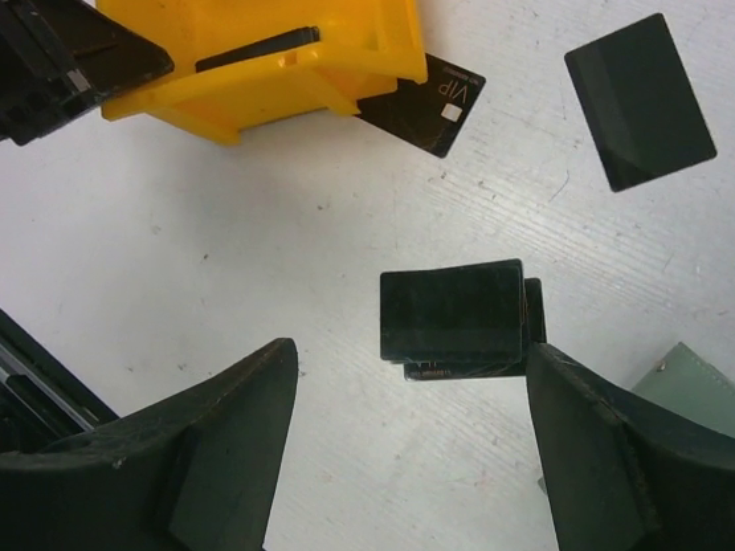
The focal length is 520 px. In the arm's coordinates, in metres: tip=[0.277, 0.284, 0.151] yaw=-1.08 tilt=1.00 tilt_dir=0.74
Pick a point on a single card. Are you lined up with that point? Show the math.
Single card: pixel (638, 100)
Where the gripper would land, going straight down: (511, 341)
Gap right in the image ≈ 0.070 m
Gap up in the image ≈ 0.128 m
Image right, in the arm's axes = (cos(yaw), sin(yaw)) = (cos(-1.08), sin(-1.08)) = (0.471, -0.882)
Image up, in the arm's axes = (-sin(yaw), cos(yaw)) = (0.882, 0.471)
Move = gap right × image right + gap up × image up = 0.070 × (0.471, -0.882) + 0.128 × (0.882, 0.471) = (0.146, -0.001) m
New position = tip + move = (0.277, 0.284) + (0.146, -0.001) = (0.423, 0.283) m
Distance to move = √(0.146² + (-0.001)²) = 0.146 m
Lined up (within 0.02 m)? 0.146 ≥ 0.02, so no
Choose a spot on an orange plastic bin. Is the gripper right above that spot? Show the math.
Orange plastic bin: pixel (266, 25)
Where the gripper would land, going straight down: (511, 341)
Gap right in the image ≈ -0.163 m
Gap up in the image ≈ 0.214 m
Image right, in the arm's axes = (cos(yaw), sin(yaw)) = (cos(-1.08), sin(-1.08)) = (0.471, -0.882)
Image up, in the arm's axes = (-sin(yaw), cos(yaw)) = (0.882, 0.471)
Move = gap right × image right + gap up × image up = -0.163 × (0.471, -0.882) + 0.214 × (0.882, 0.471) = (0.112, 0.245) m
New position = tip + move = (0.277, 0.284) + (0.112, 0.245) = (0.389, 0.529) m
Distance to move = √(0.112² + 0.245²) = 0.269 m
Lined up (within 0.02 m)? 0.269 ≥ 0.02, so no
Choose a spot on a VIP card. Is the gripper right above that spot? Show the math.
VIP card: pixel (431, 103)
Where the gripper would land, going straight down: (511, 341)
Gap right in the image ≈ -0.048 m
Gap up in the image ≈ 0.144 m
Image right, in the arm's axes = (cos(yaw), sin(yaw)) = (cos(-1.08), sin(-1.08)) = (0.471, -0.882)
Image up, in the arm's axes = (-sin(yaw), cos(yaw)) = (0.882, 0.471)
Move = gap right × image right + gap up × image up = -0.048 × (0.471, -0.882) + 0.144 × (0.882, 0.471) = (0.104, 0.110) m
New position = tip + move = (0.277, 0.284) + (0.104, 0.110) = (0.381, 0.394) m
Distance to move = √(0.104² + 0.110²) = 0.151 m
Lined up (within 0.02 m)? 0.151 ≥ 0.02, so no
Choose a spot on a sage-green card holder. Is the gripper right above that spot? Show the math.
Sage-green card holder: pixel (722, 400)
Where the gripper would land, going straight down: (511, 341)
Gap right in the image ≈ 0.102 m
Gap up in the image ≈ -0.027 m
Image right, in the arm's axes = (cos(yaw), sin(yaw)) = (cos(-1.08), sin(-1.08)) = (0.471, -0.882)
Image up, in the arm's axes = (-sin(yaw), cos(yaw)) = (0.882, 0.471)
Move = gap right × image right + gap up × image up = 0.102 × (0.471, -0.882) + (-0.027) × (0.882, 0.471) = (0.024, -0.103) m
New position = tip + move = (0.277, 0.284) + (0.024, -0.103) = (0.301, 0.181) m
Distance to move = √(0.024² + (-0.103)²) = 0.106 m
Lined up (within 0.02 m)? 0.106 ≥ 0.02, so no
